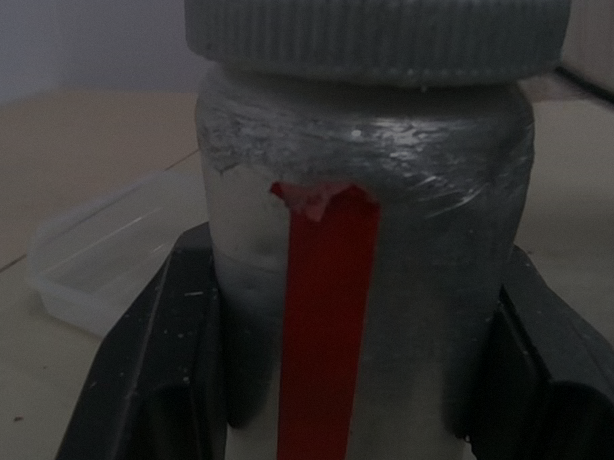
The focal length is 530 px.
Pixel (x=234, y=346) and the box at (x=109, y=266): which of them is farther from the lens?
the box at (x=109, y=266)
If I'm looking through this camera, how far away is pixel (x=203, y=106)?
2.5 inches
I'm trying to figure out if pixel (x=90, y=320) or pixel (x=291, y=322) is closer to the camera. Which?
pixel (x=291, y=322)
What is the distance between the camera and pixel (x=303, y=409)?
2.7 inches
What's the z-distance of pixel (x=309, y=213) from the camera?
2.3 inches
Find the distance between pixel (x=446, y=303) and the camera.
2.5 inches
